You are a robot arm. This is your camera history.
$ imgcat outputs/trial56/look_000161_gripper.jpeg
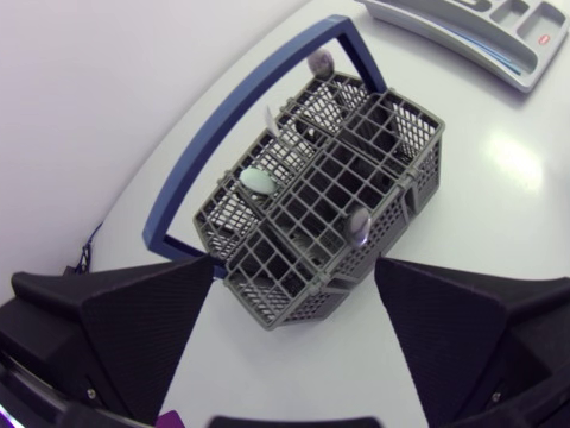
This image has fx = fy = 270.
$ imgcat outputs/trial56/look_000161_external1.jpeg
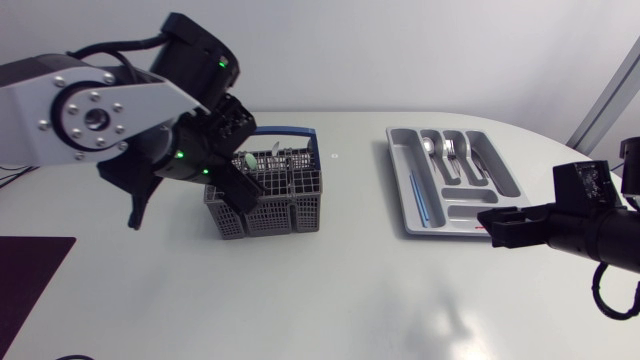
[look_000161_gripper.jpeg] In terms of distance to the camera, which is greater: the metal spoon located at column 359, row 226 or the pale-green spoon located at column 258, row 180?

the pale-green spoon

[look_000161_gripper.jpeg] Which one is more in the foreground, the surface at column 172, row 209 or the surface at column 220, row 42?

the surface at column 172, row 209

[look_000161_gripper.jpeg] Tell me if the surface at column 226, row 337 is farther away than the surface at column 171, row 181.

yep

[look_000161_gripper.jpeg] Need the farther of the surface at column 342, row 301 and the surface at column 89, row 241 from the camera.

the surface at column 89, row 241

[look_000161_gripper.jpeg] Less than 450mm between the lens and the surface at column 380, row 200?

yep

